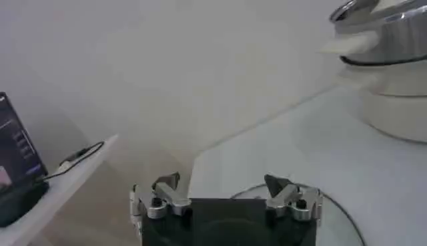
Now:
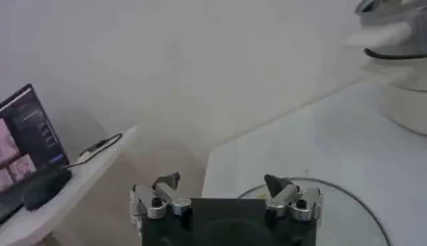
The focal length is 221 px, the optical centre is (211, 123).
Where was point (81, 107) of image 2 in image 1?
[61, 115]
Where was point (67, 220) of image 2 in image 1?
[47, 233]
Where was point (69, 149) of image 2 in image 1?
[47, 159]
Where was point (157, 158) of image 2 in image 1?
[142, 165]
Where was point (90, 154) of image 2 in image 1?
[69, 163]
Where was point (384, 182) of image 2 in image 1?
[361, 184]
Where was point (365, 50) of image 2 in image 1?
[341, 57]
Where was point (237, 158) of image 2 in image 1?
[222, 163]
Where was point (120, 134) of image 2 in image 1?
[101, 142]
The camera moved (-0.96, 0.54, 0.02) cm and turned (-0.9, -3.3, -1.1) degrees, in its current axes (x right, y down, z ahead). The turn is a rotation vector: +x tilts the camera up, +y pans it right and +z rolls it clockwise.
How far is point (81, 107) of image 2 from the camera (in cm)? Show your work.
Same point in image 1: (61, 115)
Lens distortion: small
Corrected for the turn = (61, 115) rotated by (0.9, 3.3, 1.1) degrees = (79, 109)
Disparity in x = 79 - 81 = -2 px, too small to triangulate
Estimated depth ≈ 75.3 cm
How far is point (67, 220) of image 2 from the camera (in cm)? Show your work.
Same point in image 1: (47, 233)
Lens distortion: small
Corrected for the turn = (47, 233) rotated by (0.9, 3.3, 1.1) degrees = (65, 222)
Disparity in x = 65 - 67 = -2 px, too small to triangulate
Estimated depth ≈ 100.4 cm
